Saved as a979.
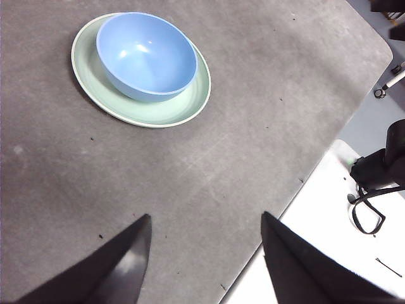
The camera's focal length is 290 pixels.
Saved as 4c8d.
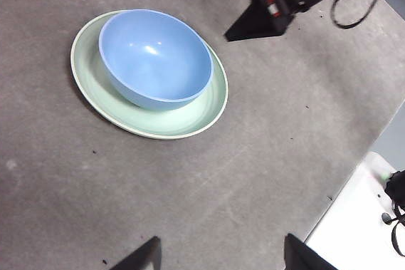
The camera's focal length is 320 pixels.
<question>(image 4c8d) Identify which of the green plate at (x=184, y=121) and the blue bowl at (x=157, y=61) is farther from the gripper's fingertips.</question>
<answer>the blue bowl</answer>
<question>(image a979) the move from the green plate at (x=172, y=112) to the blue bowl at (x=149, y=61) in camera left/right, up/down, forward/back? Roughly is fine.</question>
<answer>left: 1 inch / up: 3 inches / forward: 1 inch</answer>
